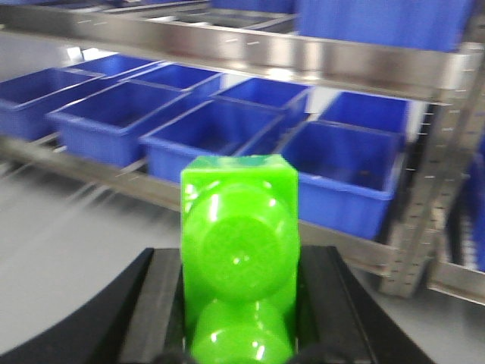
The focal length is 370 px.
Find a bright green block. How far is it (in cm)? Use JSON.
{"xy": [239, 243], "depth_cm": 9.9}
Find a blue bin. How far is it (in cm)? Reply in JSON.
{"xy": [341, 208], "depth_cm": 108.2}
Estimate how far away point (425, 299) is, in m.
1.306
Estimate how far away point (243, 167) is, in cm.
11.0
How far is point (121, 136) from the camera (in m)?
1.374
